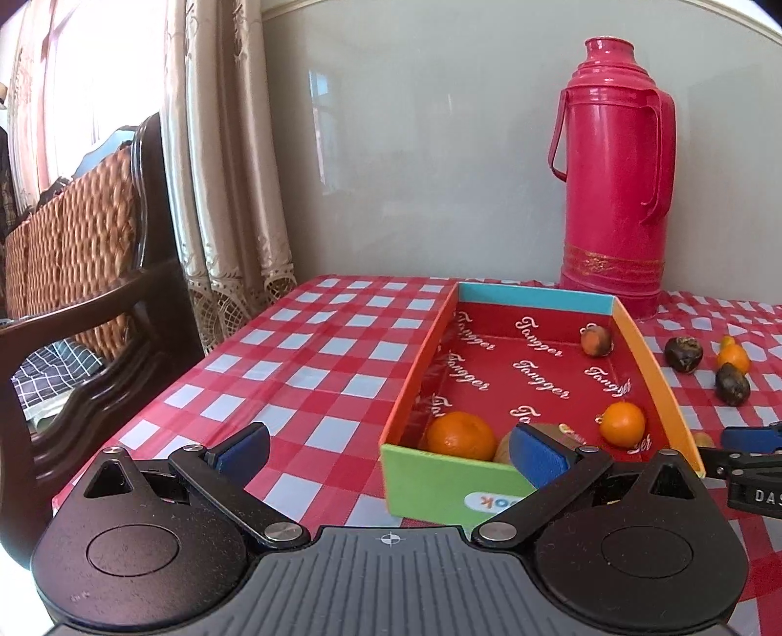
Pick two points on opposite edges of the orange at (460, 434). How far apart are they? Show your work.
Physical size ~ 4.1 cm
Endpoints: (427, 428), (496, 441)
Size in the image = sqrt((496 - 427)**2 + (441 - 428)**2) = 70 px
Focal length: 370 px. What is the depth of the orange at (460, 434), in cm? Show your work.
Depth = focal length * physical size / size in the image = 370 * 4.1 / 70 = 21.7 cm
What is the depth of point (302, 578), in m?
0.05
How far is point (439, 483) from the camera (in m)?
0.16
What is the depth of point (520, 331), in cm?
36.0
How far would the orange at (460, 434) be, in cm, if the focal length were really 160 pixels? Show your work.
Depth = focal length * physical size / size in the image = 160 * 4.1 / 70 = 9.4 cm
